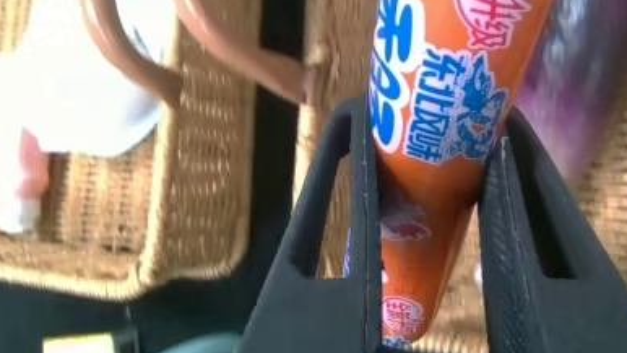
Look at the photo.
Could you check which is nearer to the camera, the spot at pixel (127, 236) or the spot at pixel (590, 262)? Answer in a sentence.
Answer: Between the spot at pixel (127, 236) and the spot at pixel (590, 262), the one more in the foreground is the spot at pixel (590, 262).
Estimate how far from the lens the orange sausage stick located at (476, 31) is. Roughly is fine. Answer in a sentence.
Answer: The orange sausage stick located at (476, 31) has a depth from the camera of 0.08 meters.
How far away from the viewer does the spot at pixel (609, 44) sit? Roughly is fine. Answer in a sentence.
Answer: The camera sees the spot at pixel (609, 44) at a depth of 0.18 meters.
